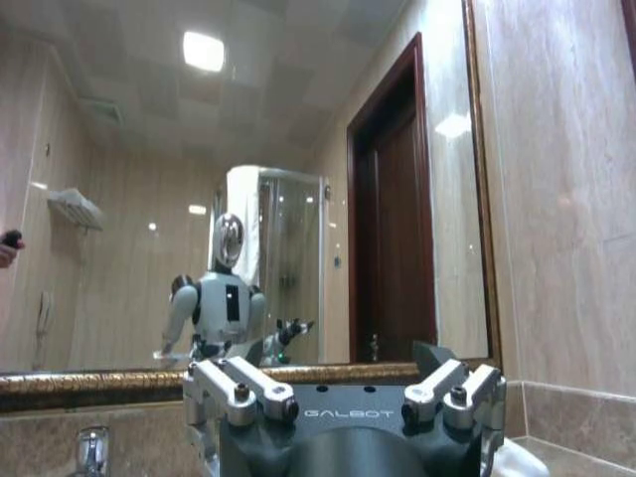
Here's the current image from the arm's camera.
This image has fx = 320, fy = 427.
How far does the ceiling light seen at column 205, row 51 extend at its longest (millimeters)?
112 millimeters
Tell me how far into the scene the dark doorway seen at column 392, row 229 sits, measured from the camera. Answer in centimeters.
166.3 centimeters
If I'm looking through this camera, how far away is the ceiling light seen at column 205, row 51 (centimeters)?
86.0 centimeters
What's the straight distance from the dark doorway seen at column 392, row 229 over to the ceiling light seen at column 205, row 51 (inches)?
43.2 inches
